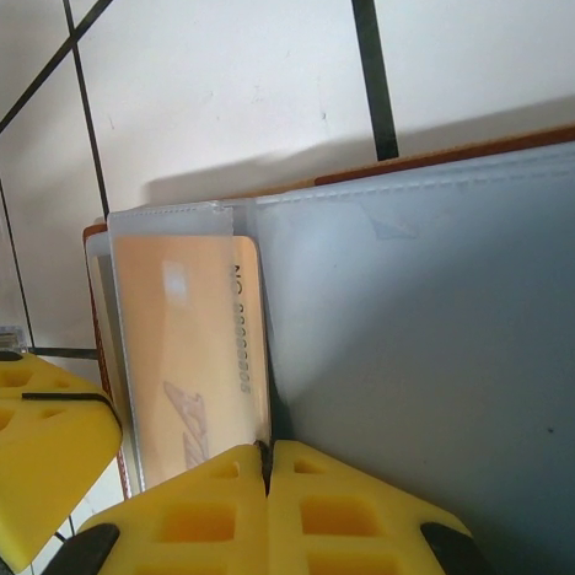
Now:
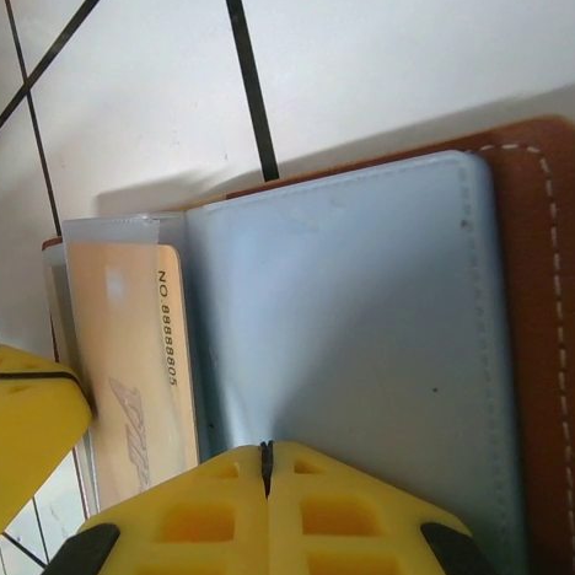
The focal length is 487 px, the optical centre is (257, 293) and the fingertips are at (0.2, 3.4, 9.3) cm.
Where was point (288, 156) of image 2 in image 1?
[413, 123]
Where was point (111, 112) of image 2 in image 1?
[176, 77]
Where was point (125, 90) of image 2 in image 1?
[196, 42]
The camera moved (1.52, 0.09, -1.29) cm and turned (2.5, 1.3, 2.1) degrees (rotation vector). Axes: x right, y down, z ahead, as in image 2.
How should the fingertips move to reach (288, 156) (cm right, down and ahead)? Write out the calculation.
Same point in image 1: (413, 123)
Lens distortion: small
Corrected for the turn = (413, 123) rotated by (-2.5, -1.3, -2.1) degrees = (393, 142)
Shift in x = 393 - 288 = 105 px
Pixels from centre = 393 - 257 = 136 px
Depth = (focal length * move right - pixels from centre * move ahead) / shift = (487 * 1.52 - 136 * (-1.29)) / 105 = (740.24 - (-175.44)) / 105 = 915.68 / 105 = 8.7 cm
Right of the camera = (x - centre x) * depth / focal length = (288 - 257) * 8.7 / 487 = 0.6 cm
Down from the camera = (y - centre y) * depth / focal length = (156 - 293) * 8.7 / 487 = -2.4 cm
Offset = (right, down, depth) - fingertips = (0.6, -2.4, 8.7) - (0.2, 3.4, 9.3) = (0.4, -5.8, -0.6) cm
Is that point where the fingertips would close? no
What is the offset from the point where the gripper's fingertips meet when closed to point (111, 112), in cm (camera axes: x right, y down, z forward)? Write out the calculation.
Same point in image 1: (176, 77)
Lens distortion: small
Corrected for the turn = (176, 77) rotated by (-2.5, -1.3, -2.1) degrees = (159, 104)
Shift in x = 159 - 111 = 48 px
Pixels from centre = 159 - 257 = -98 px
Depth = (focal length * move right - pixels from centre * move ahead) / shift = (487 * 1.52 - (-98) * (-1.29)) / 48 = (740.24 - 126.42) / 48 = 613.82 / 48 = 12.8 cm
Right of the camera = (x - centre x) * depth / focal length = (111 - 257) * 12.8 / 487 = -3.8 cm
Down from the camera = (y - centre y) * depth / focal length = (112 - 293) * 12.8 / 487 = -4.8 cm
Offset = (right, down, depth) - fingertips = (-3.8, -4.8, 12.8) - (0.2, 3.4, 9.3) = (-4.0, -8.2, 3.5) cm
Is that point where the fingertips would close? no
